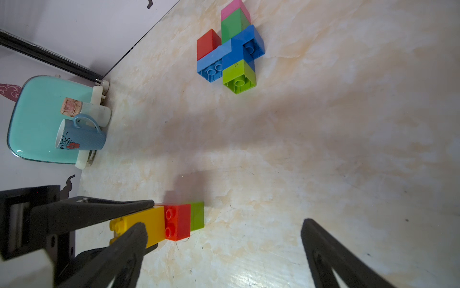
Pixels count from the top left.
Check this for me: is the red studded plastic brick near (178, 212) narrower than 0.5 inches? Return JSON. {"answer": false}
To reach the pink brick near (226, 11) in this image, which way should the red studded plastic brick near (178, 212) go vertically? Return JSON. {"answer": "up"}
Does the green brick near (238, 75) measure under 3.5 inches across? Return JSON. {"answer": true}
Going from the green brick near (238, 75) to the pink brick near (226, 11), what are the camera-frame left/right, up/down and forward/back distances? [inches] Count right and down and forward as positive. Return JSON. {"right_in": -0.6, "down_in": -3.9, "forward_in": 1.5}
